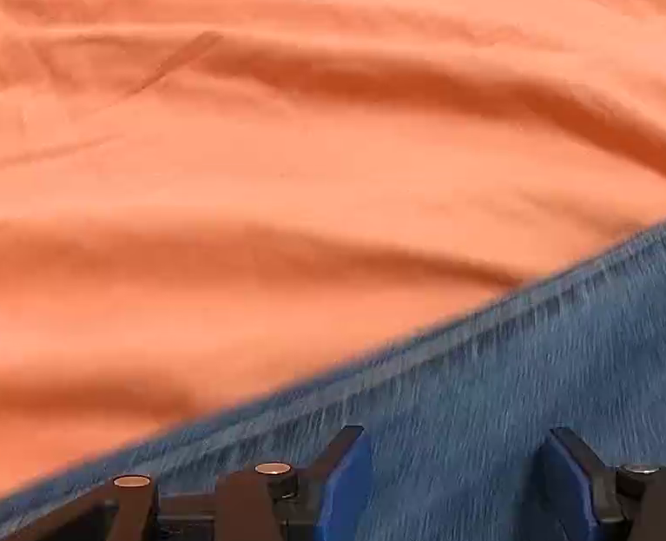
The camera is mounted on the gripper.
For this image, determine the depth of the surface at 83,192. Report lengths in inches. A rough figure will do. 9
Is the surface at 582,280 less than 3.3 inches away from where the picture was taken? no
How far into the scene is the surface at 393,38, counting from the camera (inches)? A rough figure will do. 12
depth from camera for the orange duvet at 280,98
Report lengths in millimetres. 269
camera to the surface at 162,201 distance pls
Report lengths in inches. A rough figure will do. 9
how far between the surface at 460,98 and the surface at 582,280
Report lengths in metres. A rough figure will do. 0.11
